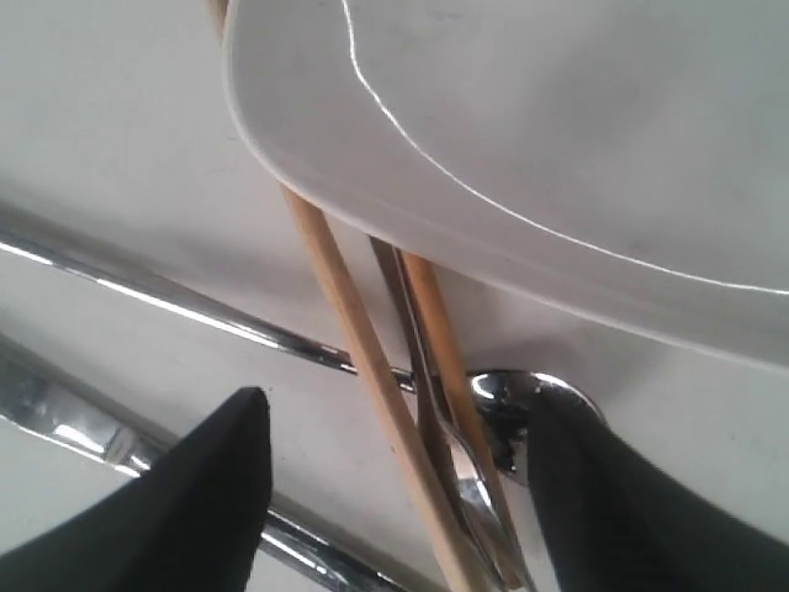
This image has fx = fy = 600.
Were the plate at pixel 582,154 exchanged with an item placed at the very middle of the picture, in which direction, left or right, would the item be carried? right
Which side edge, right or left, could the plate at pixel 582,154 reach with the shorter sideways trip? right
